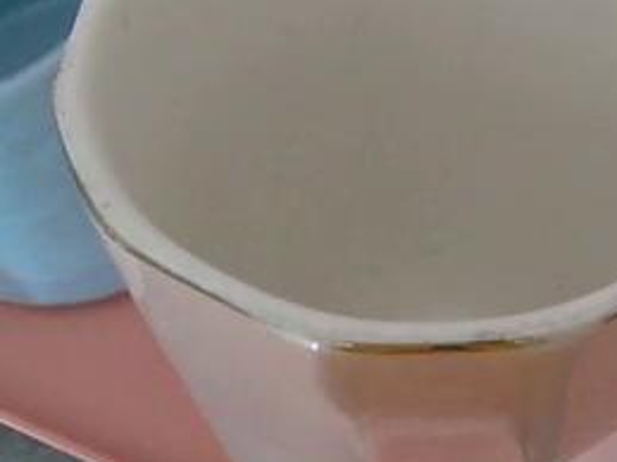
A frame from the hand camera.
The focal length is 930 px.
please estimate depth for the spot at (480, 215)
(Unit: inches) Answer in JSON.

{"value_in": 6.1}

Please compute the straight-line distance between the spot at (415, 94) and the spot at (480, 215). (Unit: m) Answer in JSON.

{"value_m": 0.024}

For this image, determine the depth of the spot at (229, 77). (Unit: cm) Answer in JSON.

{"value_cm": 13.0}

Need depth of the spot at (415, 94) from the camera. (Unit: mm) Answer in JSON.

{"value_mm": 144}

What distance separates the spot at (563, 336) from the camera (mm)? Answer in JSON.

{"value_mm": 78}

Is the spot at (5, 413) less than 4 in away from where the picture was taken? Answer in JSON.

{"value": false}

